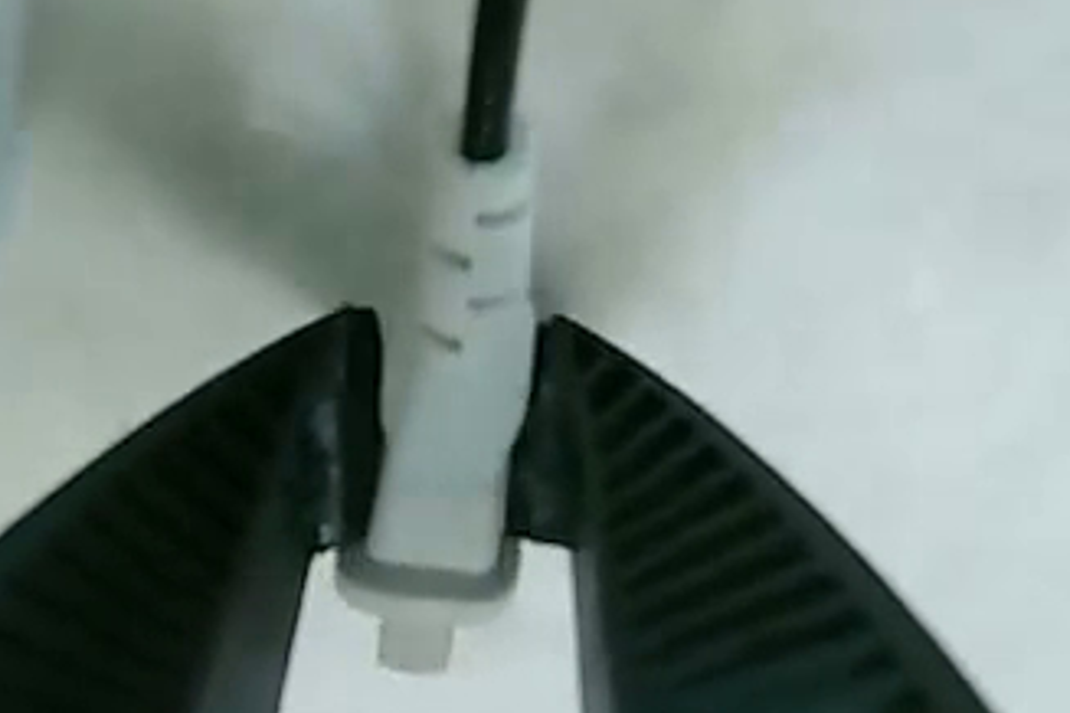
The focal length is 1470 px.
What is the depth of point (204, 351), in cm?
12.7
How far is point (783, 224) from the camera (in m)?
0.112
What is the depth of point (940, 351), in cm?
11.8
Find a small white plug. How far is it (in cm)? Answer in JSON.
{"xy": [433, 573], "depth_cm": 11.9}
